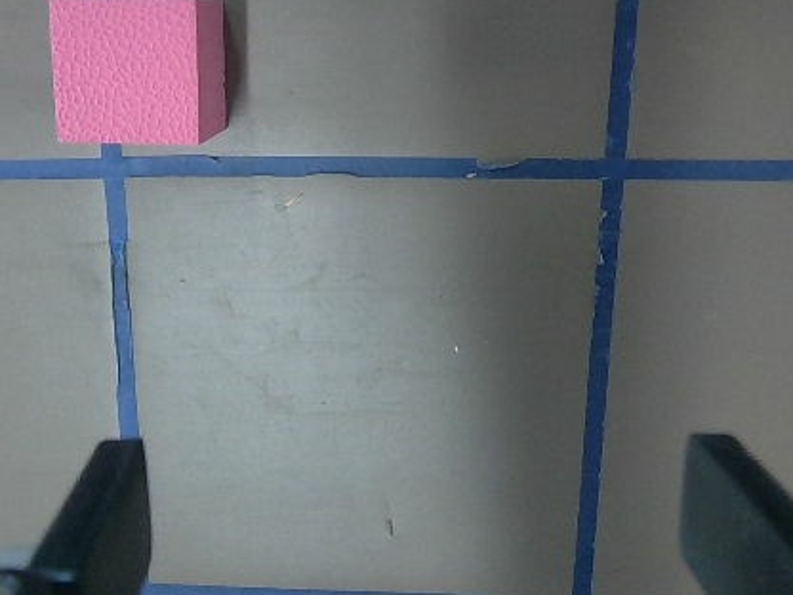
1. you're the gripper. is the pinkish-red block less than 58 cm from your fingertips?
Yes.
